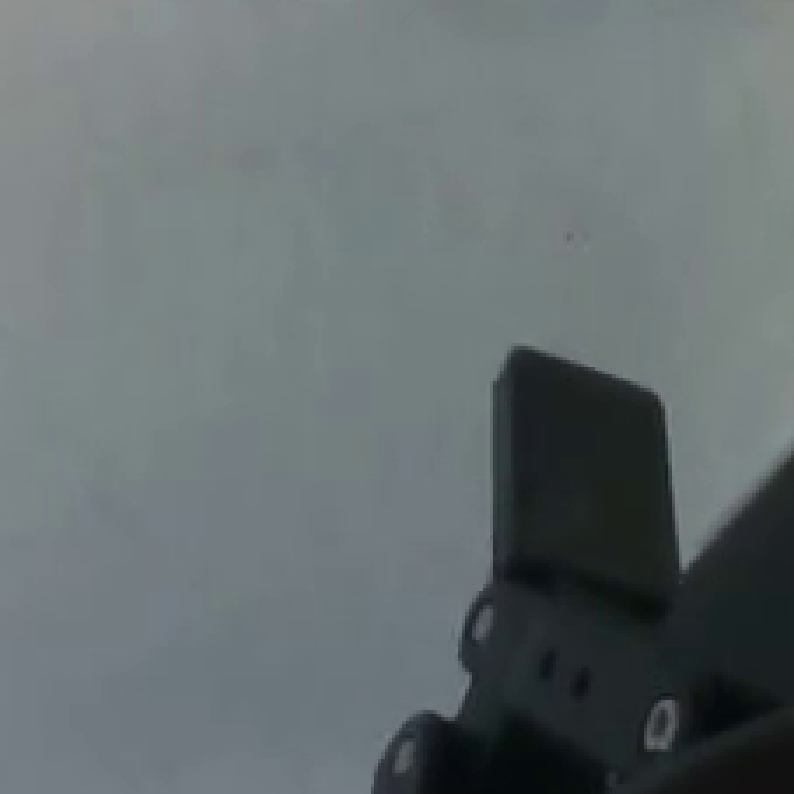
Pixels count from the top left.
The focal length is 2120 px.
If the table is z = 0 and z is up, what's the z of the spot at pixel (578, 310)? It's 0 cm up.
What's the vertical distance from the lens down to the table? It's 33 cm up.
